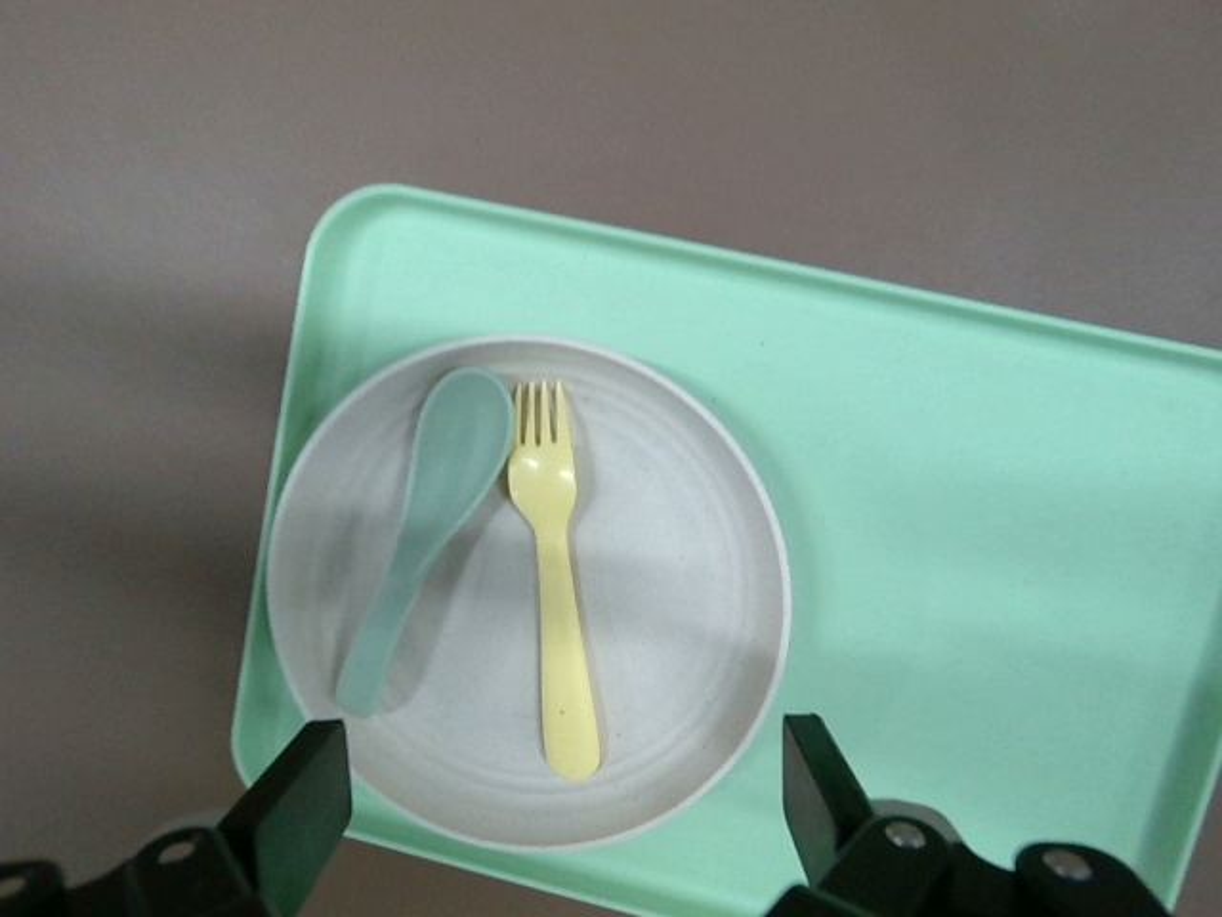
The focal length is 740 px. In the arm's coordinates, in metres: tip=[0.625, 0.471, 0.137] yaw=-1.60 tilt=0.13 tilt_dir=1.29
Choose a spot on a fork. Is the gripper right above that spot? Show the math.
Fork: at (541, 463)
Going straight down, the gripper lands at: (627, 580)
Gap right in the picture ≈ -0.030 m
Gap up in the picture ≈ 0.049 m
Picture right, in the arm's axes = (cos(yaw), sin(yaw)) = (cos(-1.60), sin(-1.60)) = (-0.029, -1.000)
Picture up, in the arm's axes = (-sin(yaw), cos(yaw)) = (1.000, -0.029)
Move = gap right · picture right + gap up · picture up = -0.030 · (-0.029, -1.000) + 0.049 · (1.000, -0.029) = (0.050, 0.029) m
New position = tip + move = (0.625, 0.471) + (0.050, 0.029) = (0.675, 0.500) m
Distance to move = √(0.050² + 0.029²) = 0.058 m
Lined up (within 0.02 m)? 0.058 ≥ 0.02, so no
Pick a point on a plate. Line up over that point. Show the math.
Plate: at (680, 568)
Going straight down, the gripper lands at: (627, 580)
Gap right in the picture ≈ 0.022 m
Gap up in the picture ≈ 0.006 m
Picture right, in the arm's axes = (cos(yaw), sin(yaw)) = (cos(-1.60), sin(-1.60)) = (-0.029, -1.000)
Picture up, in the arm's axes = (-sin(yaw), cos(yaw)) = (1.000, -0.029)
Move = gap right · picture right + gap up · picture up = 0.022 · (-0.029, -1.000) + 0.006 · (1.000, -0.029) = (0.005, -0.022) m
New position = tip + move = (0.625, 0.471) + (0.005, -0.022) = (0.630, 0.449) m
Distance to move = √(0.005² + (-0.022)²) = 0.023 m
Lined up before moving (within 0.02 m)? 0.023 ≥ 0.02, so no
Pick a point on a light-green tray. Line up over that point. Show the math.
Light-green tray: at (995, 478)
Going straight down, the gripper lands at: (627, 580)
Gap right in the picture ≈ 0.142 m
Gap up in the picture ≈ 0.041 m
Picture right, in the arm's axes = (cos(yaw), sin(yaw)) = (cos(-1.60), sin(-1.60)) = (-0.029, -1.000)
Picture up, in the arm's axes = (-sin(yaw), cos(yaw)) = (1.000, -0.029)
Move = gap right · picture right + gap up · picture up = 0.142 · (-0.029, -1.000) + 0.041 · (1.000, -0.029) = (0.037, -0.143) m
New position = tip + move = (0.625, 0.471) + (0.037, -0.143) = (0.662, 0.328) m
Distance to move = √(0.037² + (-0.143)²) = 0.148 m
Lined up before moving (within 0.02 m)? 0.148 ≥ 0.02, so no
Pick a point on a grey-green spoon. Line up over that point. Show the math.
Grey-green spoon: at (464, 430)
Going straight down, the gripper lands at: (627, 580)
Gap right in the picture ≈ -0.060 m
Gap up in the picture ≈ 0.062 m
Picture right, in the arm's axes = (cos(yaw), sin(yaw)) = (cos(-1.60), sin(-1.60)) = (-0.029, -1.000)
Picture up, in the arm's axes = (-sin(yaw), cos(yaw)) = (1.000, -0.029)
Move = gap right · picture right + gap up · picture up = -0.060 · (-0.029, -1.000) + 0.062 · (1.000, -0.029) = (0.064, 0.058) m
New position = tip + move = (0.625, 0.471) + (0.064, 0.058) = (0.689, 0.529) m
Distance to move = √(0.064² + 0.058²) = 0.086 m
Lined up before moving (within 0.02 m)? 0.086 ≥ 0.02, so no
